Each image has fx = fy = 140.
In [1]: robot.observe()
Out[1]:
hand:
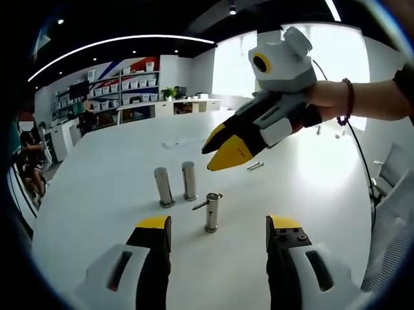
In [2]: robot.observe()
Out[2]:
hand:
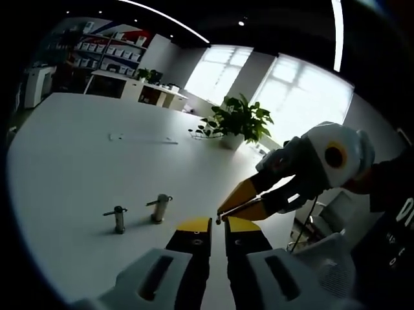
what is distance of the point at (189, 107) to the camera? About 152.1 inches
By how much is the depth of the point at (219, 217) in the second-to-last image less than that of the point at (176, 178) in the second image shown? 7.2 inches
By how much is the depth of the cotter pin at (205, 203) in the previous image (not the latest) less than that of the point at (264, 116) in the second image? 25.9 inches
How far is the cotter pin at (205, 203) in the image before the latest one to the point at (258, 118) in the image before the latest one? About 4.4 inches
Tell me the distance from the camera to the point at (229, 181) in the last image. About 20.1 inches
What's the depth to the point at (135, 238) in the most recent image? About 6.6 inches
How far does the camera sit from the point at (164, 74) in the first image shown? About 171.4 inches
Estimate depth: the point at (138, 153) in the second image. About 14.7 inches
